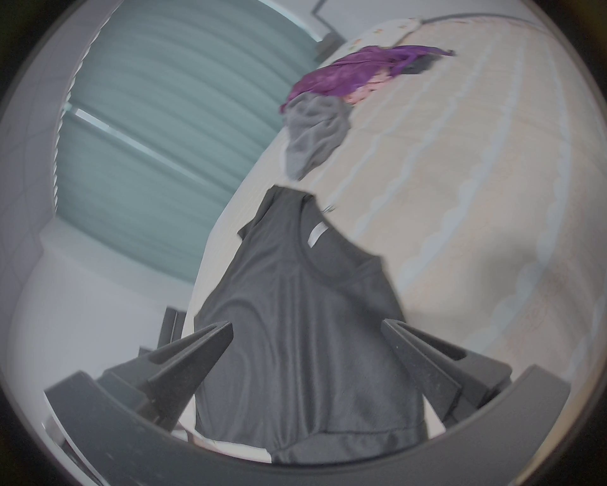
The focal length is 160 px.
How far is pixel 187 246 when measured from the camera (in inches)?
70.18

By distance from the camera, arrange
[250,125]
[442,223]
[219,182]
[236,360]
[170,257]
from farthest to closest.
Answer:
[170,257] > [219,182] > [250,125] > [236,360] > [442,223]

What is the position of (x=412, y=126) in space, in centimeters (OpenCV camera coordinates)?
(15.2, -16.2, 17.1)

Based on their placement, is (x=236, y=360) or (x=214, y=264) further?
(x=214, y=264)

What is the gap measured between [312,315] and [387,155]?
0.222 m

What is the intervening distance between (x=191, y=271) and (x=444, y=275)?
2.611 metres

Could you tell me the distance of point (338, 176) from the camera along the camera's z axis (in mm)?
251

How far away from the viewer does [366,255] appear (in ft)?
0.503

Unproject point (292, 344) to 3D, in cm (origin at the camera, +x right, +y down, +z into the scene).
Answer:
(-1.3, 11.8, 17.3)

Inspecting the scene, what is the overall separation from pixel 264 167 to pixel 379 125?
63.4cm

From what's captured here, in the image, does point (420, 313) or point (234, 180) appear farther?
point (234, 180)

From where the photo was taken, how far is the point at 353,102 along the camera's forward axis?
32.5cm

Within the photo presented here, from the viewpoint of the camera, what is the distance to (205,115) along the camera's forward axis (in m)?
1.013

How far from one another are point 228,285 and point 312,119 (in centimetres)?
43.0

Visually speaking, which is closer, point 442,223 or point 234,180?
point 442,223

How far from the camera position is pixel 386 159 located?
0.188 m

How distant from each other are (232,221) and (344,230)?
2.170ft

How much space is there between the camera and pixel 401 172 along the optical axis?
164 mm

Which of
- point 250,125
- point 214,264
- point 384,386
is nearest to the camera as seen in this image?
point 384,386

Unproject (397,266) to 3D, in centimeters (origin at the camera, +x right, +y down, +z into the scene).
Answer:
(8.3, 2.0, 13.2)

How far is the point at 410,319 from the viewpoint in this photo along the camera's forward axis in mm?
106

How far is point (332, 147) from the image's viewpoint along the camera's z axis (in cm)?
29.0

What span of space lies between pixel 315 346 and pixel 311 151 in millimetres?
312
